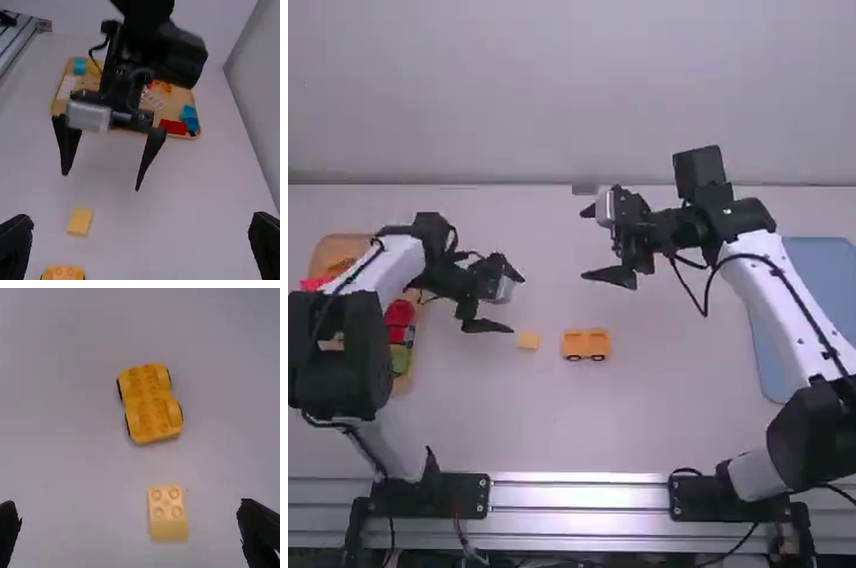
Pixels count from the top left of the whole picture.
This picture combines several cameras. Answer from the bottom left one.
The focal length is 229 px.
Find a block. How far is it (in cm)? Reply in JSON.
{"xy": [168, 513], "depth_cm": 20.8}
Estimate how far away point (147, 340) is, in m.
0.315
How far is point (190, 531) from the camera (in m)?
0.210
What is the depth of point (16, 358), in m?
0.332
